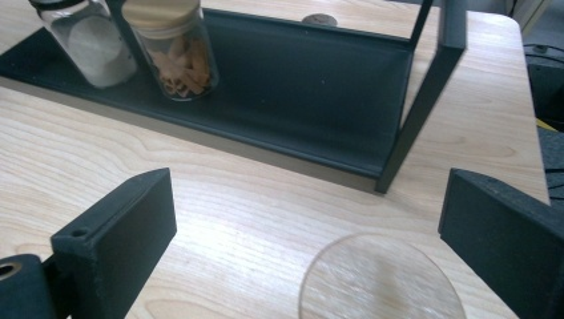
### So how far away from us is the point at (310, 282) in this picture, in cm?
about 12.2 cm

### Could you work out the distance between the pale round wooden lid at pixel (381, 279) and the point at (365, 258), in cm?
about 1.0 cm

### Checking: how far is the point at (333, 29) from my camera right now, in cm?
about 34.4 cm

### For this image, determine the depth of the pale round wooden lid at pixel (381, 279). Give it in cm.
about 12.2 cm

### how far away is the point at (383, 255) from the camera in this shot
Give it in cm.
about 12.7 cm

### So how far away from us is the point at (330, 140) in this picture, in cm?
about 25.9 cm

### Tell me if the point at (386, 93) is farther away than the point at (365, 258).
yep

